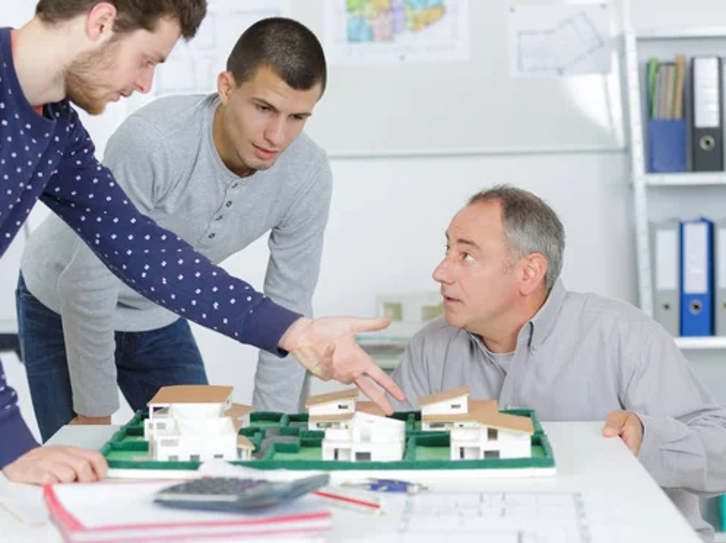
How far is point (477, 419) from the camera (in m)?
1.508
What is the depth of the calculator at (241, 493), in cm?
124.2
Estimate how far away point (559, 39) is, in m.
3.451
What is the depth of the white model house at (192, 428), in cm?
152.4
